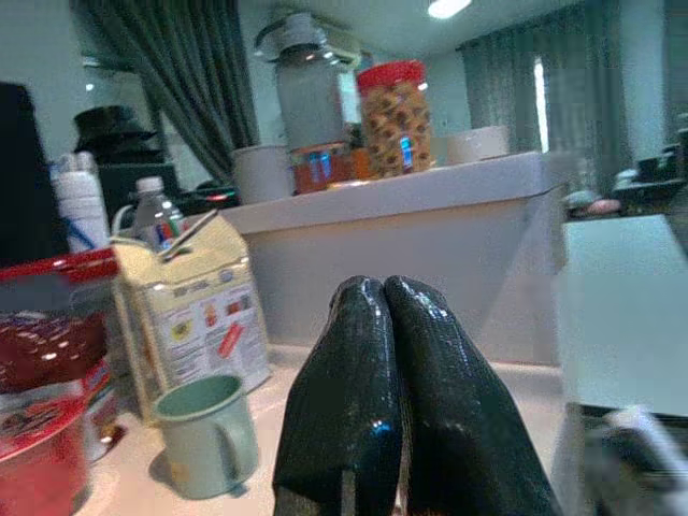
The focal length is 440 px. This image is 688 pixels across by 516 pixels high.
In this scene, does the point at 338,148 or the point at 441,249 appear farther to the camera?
the point at 338,148

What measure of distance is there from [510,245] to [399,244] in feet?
0.398

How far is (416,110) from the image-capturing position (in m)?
0.562

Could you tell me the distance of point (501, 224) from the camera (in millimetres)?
427

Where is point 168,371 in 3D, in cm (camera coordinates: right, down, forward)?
(-20.4, 12.9, 49.0)

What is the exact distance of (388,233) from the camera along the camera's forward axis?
1.632 ft

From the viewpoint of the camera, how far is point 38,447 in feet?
1.205

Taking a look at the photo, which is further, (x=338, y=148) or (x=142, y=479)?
(x=338, y=148)

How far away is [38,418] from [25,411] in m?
0.038

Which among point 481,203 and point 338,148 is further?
point 338,148

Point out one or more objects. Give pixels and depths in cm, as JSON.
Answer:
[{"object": "raised white ledge", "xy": [410, 194], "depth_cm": 44.8}]

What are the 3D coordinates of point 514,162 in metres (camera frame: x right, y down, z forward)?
(0.148, -0.085, 0.382)

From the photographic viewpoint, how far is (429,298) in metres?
0.081

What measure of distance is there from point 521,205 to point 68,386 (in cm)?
50.7

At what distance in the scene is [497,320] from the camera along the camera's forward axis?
0.452m

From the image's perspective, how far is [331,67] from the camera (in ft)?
2.002

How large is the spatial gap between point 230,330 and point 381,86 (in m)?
0.369

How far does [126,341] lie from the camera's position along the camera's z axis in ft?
1.697
